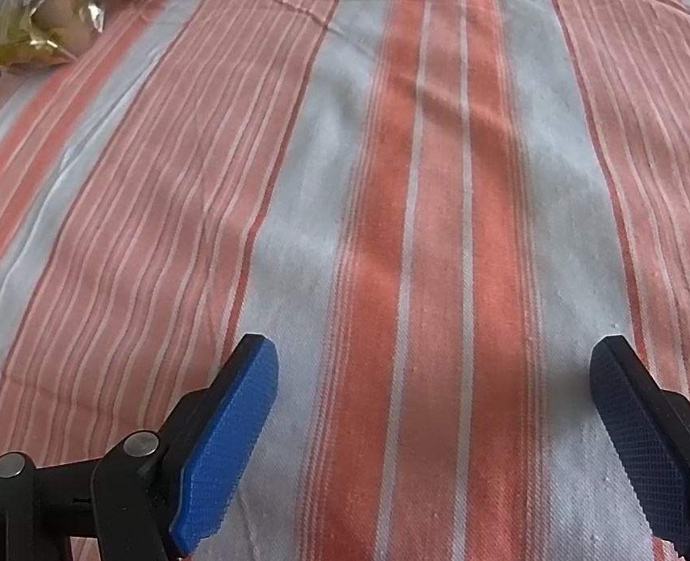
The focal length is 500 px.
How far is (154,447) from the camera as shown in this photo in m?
0.078

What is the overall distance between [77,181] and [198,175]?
0.060 m

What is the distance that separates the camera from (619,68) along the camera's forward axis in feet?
0.563

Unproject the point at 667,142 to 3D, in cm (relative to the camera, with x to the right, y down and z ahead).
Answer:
(11.6, -4.8, 14.8)

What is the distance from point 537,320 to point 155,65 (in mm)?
207

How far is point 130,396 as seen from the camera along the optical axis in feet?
0.433

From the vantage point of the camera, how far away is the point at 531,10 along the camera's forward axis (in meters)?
0.200

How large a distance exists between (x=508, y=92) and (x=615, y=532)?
0.153 metres

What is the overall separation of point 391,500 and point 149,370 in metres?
0.075

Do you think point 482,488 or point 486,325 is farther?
point 486,325

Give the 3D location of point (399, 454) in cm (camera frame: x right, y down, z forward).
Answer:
(1.2, 4.2, 11.4)

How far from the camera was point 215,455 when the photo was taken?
84 millimetres

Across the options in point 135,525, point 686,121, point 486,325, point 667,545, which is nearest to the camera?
point 135,525

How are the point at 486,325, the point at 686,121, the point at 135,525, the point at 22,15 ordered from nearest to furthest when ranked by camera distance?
the point at 135,525 < the point at 486,325 < the point at 686,121 < the point at 22,15

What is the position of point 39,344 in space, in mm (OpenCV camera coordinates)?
(-104, 25, 145)

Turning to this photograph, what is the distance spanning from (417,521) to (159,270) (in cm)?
10.6

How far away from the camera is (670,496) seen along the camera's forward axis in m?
0.064

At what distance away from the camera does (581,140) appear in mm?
154

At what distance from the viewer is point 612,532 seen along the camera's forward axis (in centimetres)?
9.4

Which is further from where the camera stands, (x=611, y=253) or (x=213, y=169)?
(x=213, y=169)

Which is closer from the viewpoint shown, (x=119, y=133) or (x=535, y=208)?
(x=535, y=208)

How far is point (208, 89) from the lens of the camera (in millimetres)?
198

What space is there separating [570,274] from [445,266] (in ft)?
0.118
